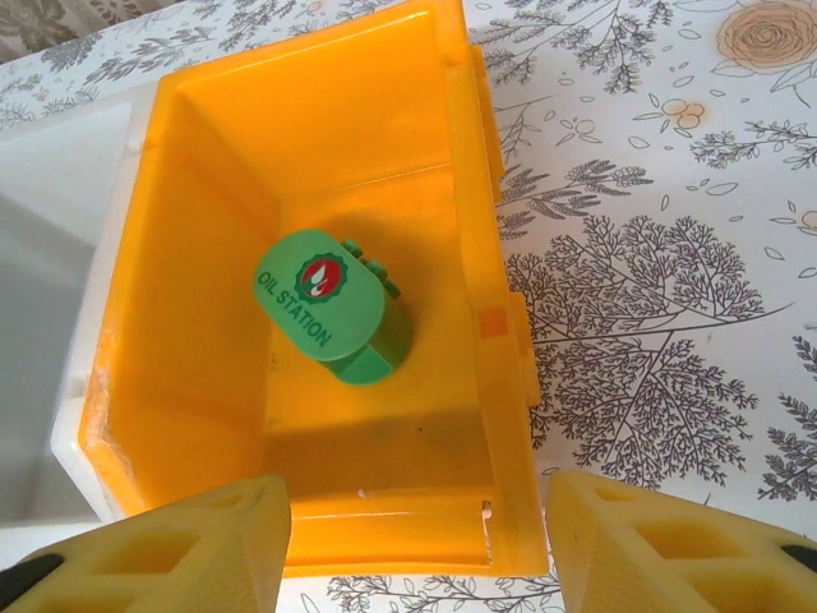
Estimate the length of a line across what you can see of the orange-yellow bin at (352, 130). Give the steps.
Physical span ≈ 18.0 cm
Opposite edges: (289, 40), (317, 574)
Apparent span = √((317 - 289)² + (574 - 40)²) = 535 px
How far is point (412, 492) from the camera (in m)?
0.143
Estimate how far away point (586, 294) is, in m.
0.192
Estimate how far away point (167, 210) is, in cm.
17.6
